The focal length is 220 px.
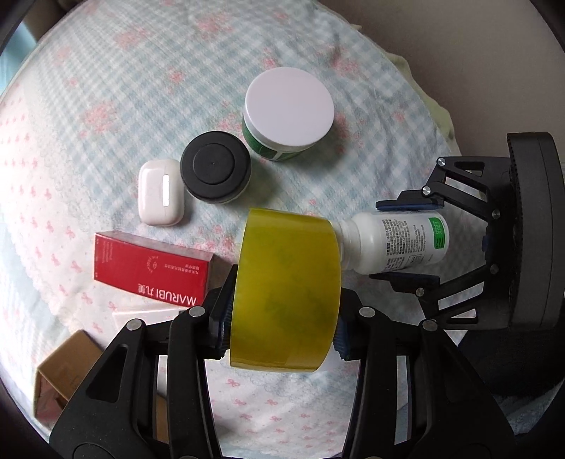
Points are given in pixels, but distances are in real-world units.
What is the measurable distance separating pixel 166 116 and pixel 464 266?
17.56 inches

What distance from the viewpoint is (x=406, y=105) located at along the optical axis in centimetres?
22.0

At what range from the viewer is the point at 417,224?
131 mm

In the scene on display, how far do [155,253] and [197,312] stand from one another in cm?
9.3

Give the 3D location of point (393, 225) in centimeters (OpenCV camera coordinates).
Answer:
(7.3, 0.5, 13.1)

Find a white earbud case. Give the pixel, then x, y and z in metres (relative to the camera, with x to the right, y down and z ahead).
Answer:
(160, 196), at (-0.105, -0.019, 0.167)

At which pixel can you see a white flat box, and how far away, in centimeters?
[148, 316], 17.1 centimeters

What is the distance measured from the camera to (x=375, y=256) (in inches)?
5.00

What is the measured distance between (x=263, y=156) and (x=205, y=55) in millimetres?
139

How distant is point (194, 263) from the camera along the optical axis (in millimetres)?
152

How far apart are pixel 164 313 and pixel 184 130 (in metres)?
0.18

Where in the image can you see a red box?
(152, 268)

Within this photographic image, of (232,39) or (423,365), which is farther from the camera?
(232,39)

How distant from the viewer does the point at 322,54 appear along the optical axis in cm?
20.1

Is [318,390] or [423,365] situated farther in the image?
[318,390]

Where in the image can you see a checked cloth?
[106, 88]

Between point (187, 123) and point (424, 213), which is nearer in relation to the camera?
point (424, 213)

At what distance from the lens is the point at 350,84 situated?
207mm

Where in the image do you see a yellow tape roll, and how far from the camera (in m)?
(287, 289), 0.081 m

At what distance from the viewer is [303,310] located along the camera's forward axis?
0.08 m

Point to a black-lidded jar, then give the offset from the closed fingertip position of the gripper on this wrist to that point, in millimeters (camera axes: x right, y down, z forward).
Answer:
(215, 166), offset (-50, -73, 23)

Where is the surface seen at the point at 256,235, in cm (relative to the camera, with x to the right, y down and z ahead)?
(-1.1, 0.8, 9.4)

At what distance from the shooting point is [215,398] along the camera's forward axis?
18.3 cm
